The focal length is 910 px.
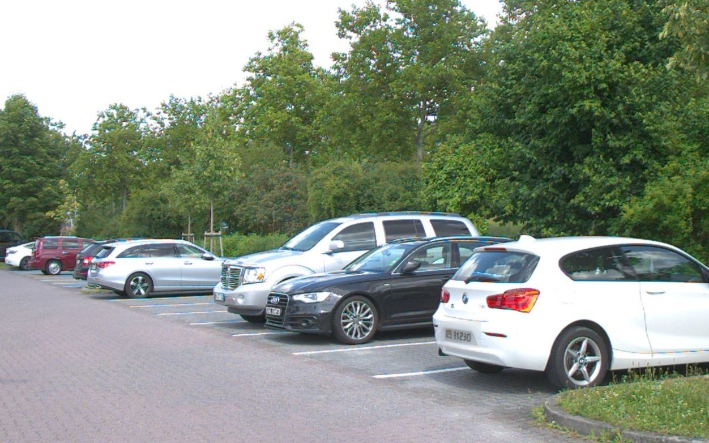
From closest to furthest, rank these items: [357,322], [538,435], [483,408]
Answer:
[538,435]
[483,408]
[357,322]

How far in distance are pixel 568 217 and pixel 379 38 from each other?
906 inches

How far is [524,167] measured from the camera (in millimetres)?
22285

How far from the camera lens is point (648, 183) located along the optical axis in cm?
1962

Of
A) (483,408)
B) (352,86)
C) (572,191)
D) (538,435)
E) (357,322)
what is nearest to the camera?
(538,435)

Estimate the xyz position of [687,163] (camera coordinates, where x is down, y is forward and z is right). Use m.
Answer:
(-1.18, 19.52, 7.06)

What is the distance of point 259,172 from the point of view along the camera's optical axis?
3992 centimetres

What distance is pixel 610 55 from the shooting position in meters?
20.2

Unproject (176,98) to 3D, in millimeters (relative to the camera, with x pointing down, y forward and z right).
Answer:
(-9141, 71217, -13903)

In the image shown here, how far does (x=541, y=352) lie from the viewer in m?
8.52

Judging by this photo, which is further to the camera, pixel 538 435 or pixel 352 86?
pixel 352 86

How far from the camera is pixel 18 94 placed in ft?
192

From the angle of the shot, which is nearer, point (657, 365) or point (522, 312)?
point (522, 312)

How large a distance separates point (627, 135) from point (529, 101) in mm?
2784

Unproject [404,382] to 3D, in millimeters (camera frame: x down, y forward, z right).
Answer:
(1632, 9757, 528)

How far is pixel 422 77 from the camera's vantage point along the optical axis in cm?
4171

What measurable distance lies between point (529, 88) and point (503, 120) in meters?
1.21

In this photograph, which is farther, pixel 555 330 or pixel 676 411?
pixel 555 330

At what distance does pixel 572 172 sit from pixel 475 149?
2.52 meters

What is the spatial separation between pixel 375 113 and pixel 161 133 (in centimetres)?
3111

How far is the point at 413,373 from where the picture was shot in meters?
10.3

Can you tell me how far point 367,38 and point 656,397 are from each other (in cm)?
3601

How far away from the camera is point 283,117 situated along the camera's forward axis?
54.4m
